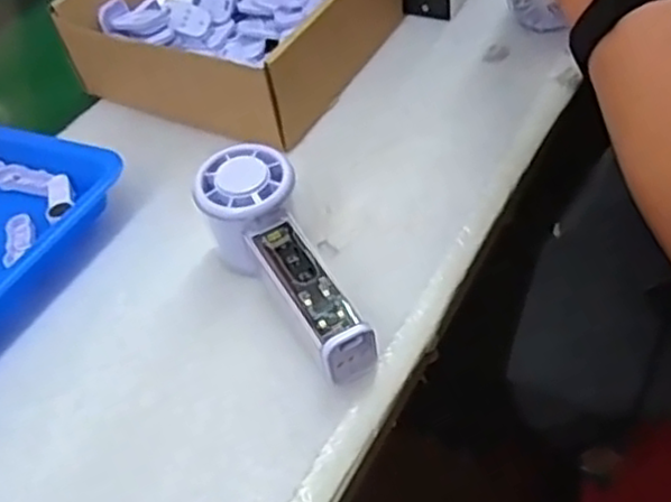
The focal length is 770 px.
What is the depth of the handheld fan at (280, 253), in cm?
43.6
